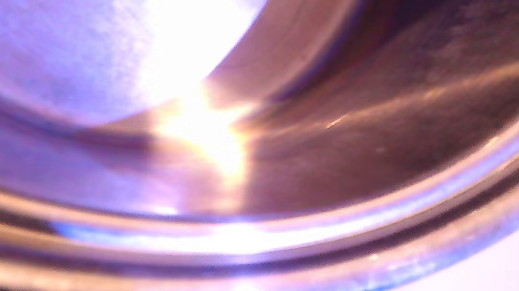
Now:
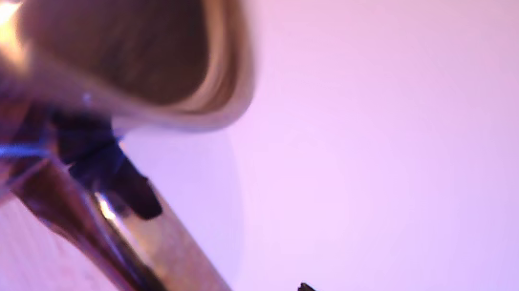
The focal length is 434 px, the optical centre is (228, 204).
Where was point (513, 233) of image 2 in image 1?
out of view
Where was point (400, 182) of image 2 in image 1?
out of view
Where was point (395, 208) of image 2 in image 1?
out of view
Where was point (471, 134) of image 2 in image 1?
out of view
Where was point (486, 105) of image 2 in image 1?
out of view
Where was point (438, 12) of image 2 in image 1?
out of view
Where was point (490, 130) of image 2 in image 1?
out of view
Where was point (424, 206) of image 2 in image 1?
out of view
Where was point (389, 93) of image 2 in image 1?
out of view
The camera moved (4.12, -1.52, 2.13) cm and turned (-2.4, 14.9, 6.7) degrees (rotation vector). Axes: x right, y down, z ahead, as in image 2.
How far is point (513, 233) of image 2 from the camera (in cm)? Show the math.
Match in image 1: out of view, so can't triangulate
Estimated depth ≈ 37.2 cm
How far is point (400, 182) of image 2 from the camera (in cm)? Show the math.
Match in image 1: out of view, so can't triangulate
Estimated depth ≈ 38.8 cm
